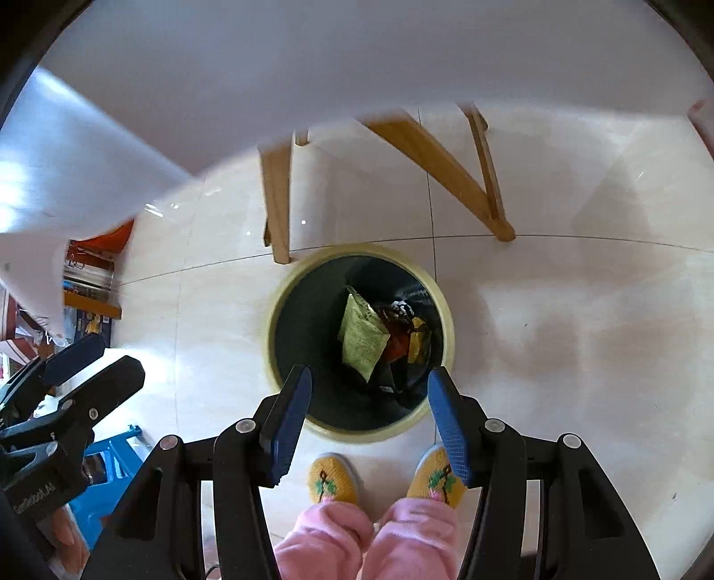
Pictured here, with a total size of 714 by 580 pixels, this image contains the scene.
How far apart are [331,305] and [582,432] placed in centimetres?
59.0

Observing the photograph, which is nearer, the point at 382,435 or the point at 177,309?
the point at 382,435

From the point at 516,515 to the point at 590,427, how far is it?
60.7 cm

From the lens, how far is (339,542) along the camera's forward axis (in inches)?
13.70

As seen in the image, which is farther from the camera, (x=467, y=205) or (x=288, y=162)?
(x=467, y=205)

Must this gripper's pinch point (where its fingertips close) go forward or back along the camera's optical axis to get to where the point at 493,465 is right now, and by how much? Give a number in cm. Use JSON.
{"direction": "back", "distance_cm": 6.5}

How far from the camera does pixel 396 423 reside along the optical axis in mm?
289

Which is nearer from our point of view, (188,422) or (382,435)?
(382,435)

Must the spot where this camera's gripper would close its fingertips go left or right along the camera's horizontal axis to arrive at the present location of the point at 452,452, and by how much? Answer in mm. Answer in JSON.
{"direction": "right", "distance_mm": 28}

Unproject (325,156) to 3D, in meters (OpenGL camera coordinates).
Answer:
(-0.119, 0.419, -0.675)

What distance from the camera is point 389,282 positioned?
48.1cm

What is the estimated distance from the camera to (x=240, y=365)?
2.127ft

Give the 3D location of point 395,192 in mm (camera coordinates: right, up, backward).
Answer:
(62, 267, -599)

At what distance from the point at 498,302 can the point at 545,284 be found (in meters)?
0.115

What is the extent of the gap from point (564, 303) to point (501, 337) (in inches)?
6.34

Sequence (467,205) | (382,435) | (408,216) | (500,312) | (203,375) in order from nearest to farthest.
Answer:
(382,435)
(467,205)
(500,312)
(408,216)
(203,375)

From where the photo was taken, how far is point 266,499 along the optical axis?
573mm

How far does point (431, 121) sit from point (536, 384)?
690 mm

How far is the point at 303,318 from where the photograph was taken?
0.421 metres

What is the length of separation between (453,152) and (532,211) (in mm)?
236

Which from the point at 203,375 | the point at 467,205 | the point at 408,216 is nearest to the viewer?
the point at 467,205

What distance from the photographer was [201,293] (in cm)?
72.7

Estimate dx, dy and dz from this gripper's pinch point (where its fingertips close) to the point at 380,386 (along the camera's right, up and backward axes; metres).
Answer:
(0.021, -0.113, -0.382)

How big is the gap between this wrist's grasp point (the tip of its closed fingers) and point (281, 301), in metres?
0.262

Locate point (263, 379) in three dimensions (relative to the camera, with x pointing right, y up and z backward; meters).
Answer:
(-0.258, -0.176, -0.623)

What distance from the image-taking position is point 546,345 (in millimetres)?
463

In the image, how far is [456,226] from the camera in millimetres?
549
